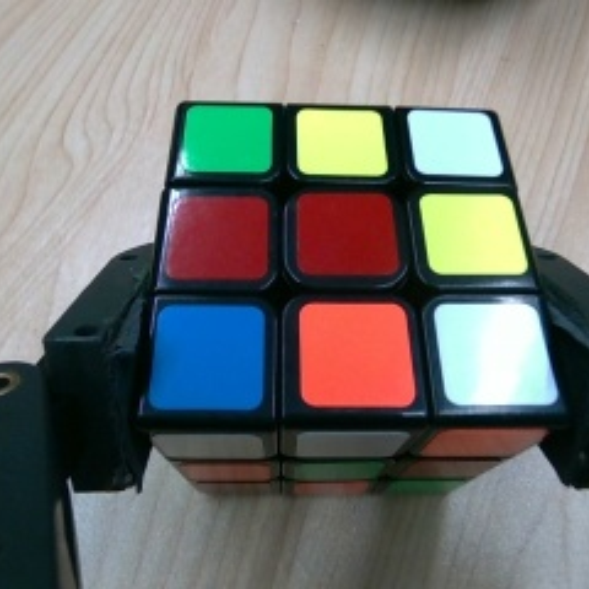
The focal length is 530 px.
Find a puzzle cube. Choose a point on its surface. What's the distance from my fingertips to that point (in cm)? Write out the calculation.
Where the fingertips would meet: pixel (318, 271), depth ≈ 10.8 cm
Puzzle cube: pixel (344, 273), depth ≈ 8.1 cm
Forward = object depth - fingertip depth = 8.1 - 10.8 = -2.7 cm
Right of the fingertips ≈ 0.3 cm
Down from the fingertips ≈ 0.1 cm
Straight-line distance = sqrt(forward^2 + right^2 + down^2) = sqrt((-2.7)^2 + 0.3^2 + 0.1^2) = 2.7 cm
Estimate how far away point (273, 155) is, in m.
0.091
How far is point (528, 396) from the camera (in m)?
0.073
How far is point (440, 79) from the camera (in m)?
0.178
